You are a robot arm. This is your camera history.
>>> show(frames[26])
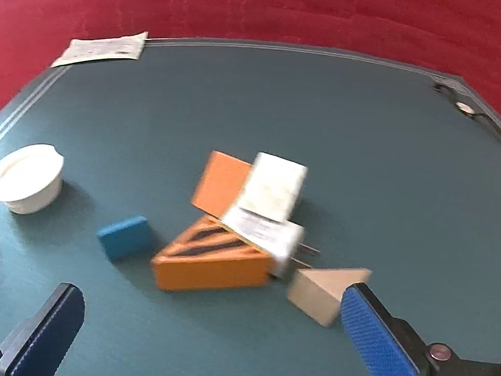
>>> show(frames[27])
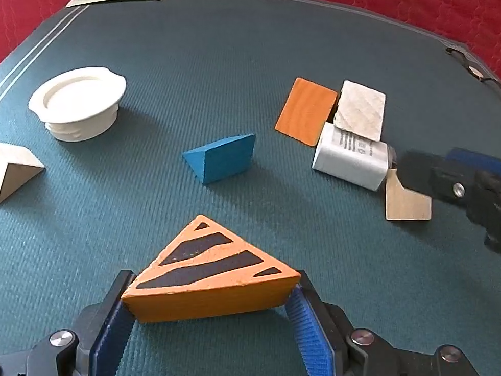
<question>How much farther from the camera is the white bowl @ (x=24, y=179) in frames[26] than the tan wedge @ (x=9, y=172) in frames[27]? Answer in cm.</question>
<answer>5.8 centimeters.</answer>
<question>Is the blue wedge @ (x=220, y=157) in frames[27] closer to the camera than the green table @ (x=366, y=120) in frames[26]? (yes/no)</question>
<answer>Yes.</answer>
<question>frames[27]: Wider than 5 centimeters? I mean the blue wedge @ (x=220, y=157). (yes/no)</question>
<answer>No.</answer>
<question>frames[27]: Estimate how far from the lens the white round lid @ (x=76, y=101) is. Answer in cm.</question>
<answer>18.0 centimeters.</answer>
